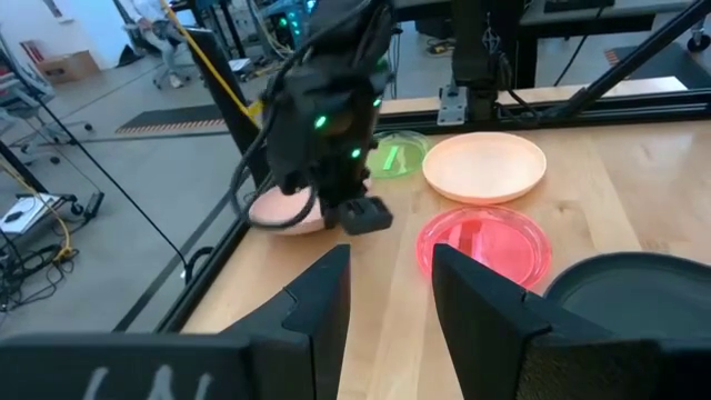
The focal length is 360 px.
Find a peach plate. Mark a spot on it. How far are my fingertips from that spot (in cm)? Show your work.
Where the fingertips would meet: at (391, 266), depth ≈ 11.0 cm
Peach plate: at (484, 165), depth ≈ 58.4 cm
Ahead = object depth − fingertip depth = 58.4 − 11.0 = 47.4 cm
Right of the fingertips ≈ 19.5 cm
Down from the fingertips ≈ -8.2 cm
Total distance = √(ahead² + right² + down²) = √(47.4² + 19.5² + (-8.2)²) = 51.9 cm
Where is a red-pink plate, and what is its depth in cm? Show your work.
Pixel: (484, 241)
Opposite edges: (417, 239), (550, 250)
Size in pixels = √((550 − 417)² + (250 − 239)²) = 133 px
Physical size ≈ 16.1 cm
Depth = focal length × physical size ÷ size in pixels = 360 × 16.1 ÷ 133 = 43.6 cm
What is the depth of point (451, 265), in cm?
8.9
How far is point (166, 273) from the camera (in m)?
1.835
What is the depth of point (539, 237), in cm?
44.8
